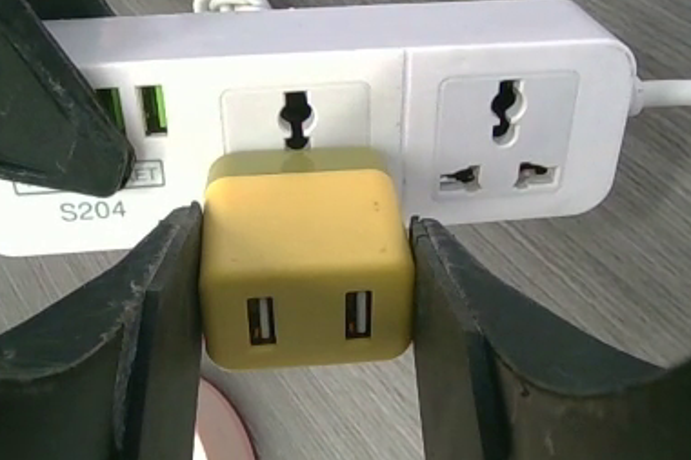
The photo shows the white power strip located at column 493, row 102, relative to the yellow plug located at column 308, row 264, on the right.
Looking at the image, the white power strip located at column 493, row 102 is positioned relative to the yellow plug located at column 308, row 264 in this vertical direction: up.
